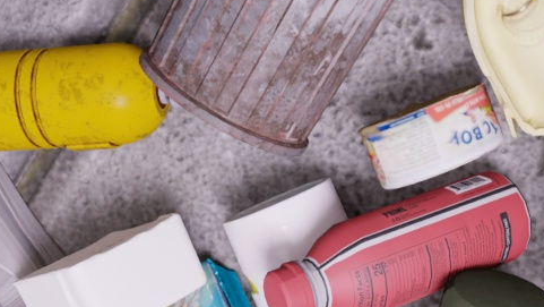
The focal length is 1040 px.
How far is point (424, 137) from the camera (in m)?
0.645
